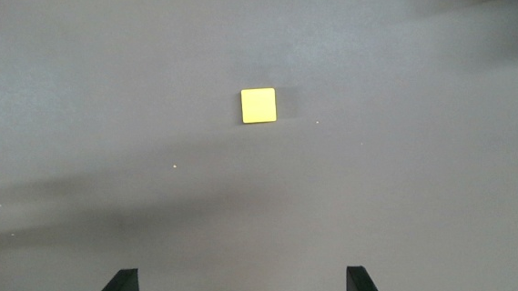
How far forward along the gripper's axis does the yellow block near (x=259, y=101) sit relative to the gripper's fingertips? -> 37.2 cm
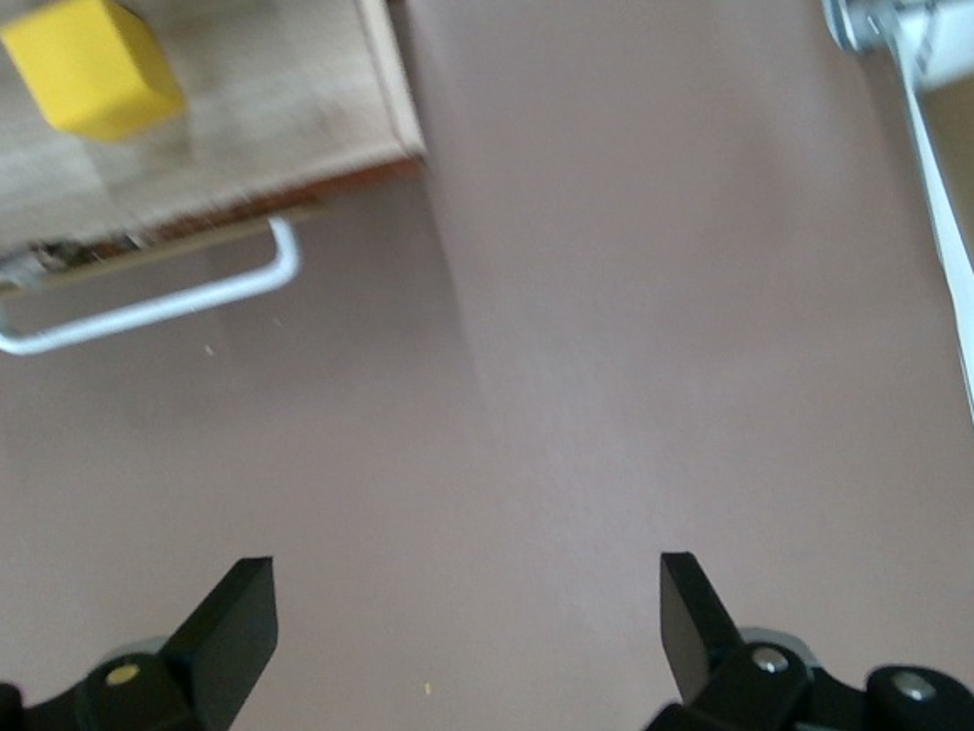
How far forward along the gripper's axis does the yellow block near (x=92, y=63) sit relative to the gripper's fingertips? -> 16.0 cm
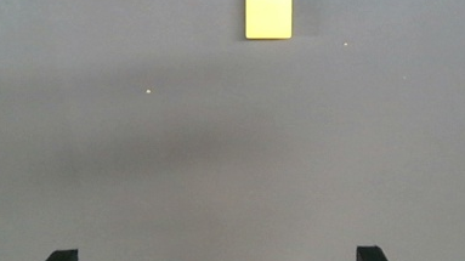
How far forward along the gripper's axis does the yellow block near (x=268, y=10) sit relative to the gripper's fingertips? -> 36.3 cm
